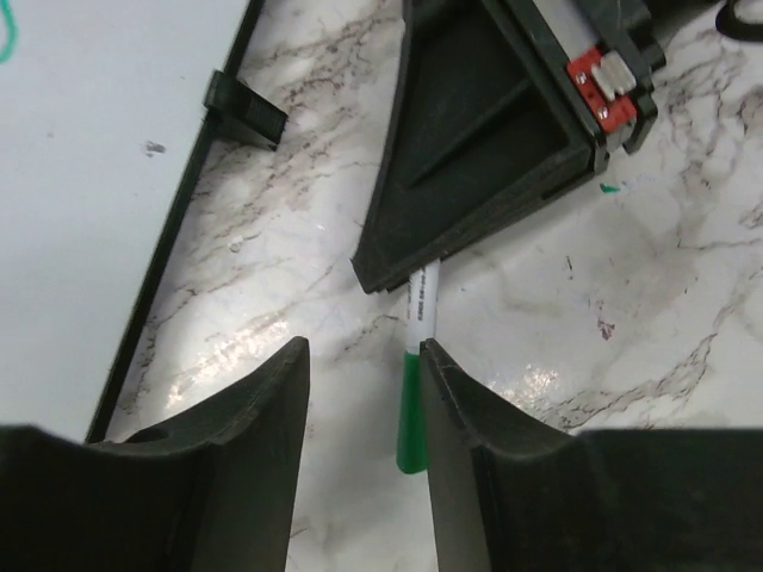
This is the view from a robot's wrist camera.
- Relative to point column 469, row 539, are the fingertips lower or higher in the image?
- Higher.
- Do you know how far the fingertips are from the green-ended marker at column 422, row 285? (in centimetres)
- 2.9 centimetres.
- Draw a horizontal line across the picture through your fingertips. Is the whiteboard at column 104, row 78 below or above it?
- Above.
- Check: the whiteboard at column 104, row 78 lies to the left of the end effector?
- Yep.
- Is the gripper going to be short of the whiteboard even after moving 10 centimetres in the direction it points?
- Nope.
